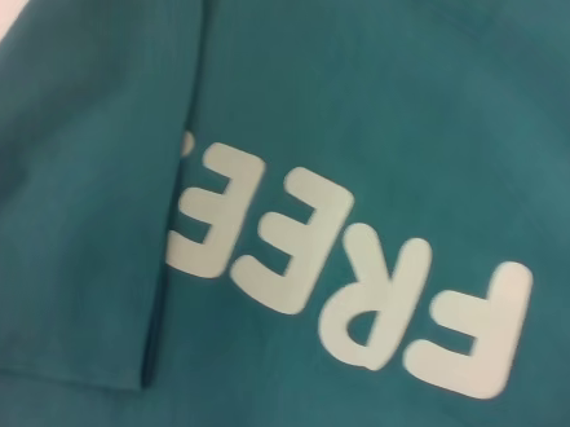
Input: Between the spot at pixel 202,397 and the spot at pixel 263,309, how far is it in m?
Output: 0.040 meters
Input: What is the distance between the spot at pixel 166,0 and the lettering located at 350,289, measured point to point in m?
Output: 0.165 meters
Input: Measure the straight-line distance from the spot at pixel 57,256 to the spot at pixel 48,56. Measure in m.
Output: 0.088 meters
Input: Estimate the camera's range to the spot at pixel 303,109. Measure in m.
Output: 0.315 meters
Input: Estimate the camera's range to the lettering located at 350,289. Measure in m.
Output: 0.283 meters
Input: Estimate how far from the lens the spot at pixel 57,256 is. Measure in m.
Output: 0.347 meters
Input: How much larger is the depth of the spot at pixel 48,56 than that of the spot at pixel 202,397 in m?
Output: 0.058 meters
